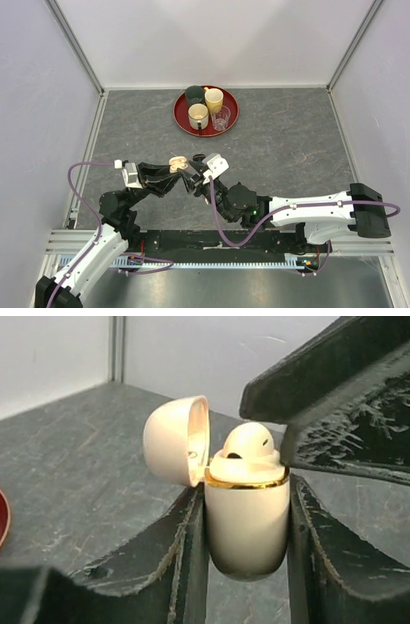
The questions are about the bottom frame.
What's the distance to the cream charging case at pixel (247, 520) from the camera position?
4.3 inches
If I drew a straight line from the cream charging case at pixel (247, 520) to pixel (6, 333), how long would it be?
31.3 inches
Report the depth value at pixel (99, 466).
27.3 inches
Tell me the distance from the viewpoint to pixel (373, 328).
6.1 inches
